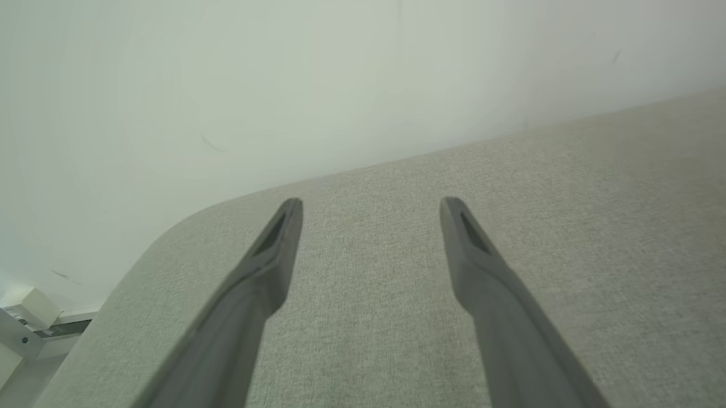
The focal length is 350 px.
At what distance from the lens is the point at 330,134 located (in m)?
0.510

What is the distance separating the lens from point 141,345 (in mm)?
254

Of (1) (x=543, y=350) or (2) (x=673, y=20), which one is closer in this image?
(1) (x=543, y=350)

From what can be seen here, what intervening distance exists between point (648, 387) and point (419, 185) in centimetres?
20.2

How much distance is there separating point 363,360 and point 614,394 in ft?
0.376

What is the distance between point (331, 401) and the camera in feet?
0.567

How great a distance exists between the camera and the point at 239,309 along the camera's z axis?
7.2 centimetres

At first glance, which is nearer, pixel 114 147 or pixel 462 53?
pixel 462 53

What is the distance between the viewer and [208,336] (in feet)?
0.215

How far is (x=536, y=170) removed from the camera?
0.272 m

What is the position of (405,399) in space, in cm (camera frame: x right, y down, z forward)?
(2.0, 9.3, 16.3)

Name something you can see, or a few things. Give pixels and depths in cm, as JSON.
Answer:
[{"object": "pale wall", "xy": [267, 35], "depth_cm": 43.6}]

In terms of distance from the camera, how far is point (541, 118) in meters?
0.486

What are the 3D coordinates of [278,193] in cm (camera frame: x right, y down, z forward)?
(-9.6, -1.2, 39.0)

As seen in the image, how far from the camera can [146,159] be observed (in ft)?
1.778

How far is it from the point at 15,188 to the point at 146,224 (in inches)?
9.21

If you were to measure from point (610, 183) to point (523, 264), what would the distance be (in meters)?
0.097

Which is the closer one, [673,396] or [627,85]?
[673,396]
